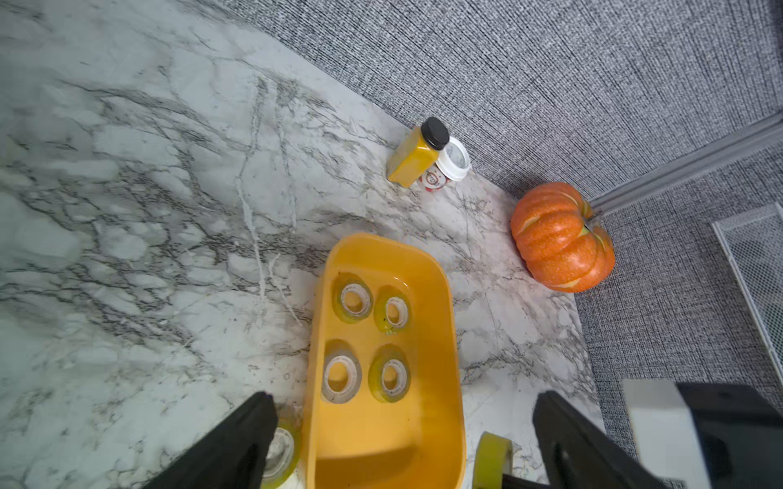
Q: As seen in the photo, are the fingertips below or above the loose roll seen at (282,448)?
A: Above
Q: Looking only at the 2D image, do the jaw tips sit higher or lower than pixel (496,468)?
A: Higher
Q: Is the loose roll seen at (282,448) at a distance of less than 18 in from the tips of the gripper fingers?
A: Yes
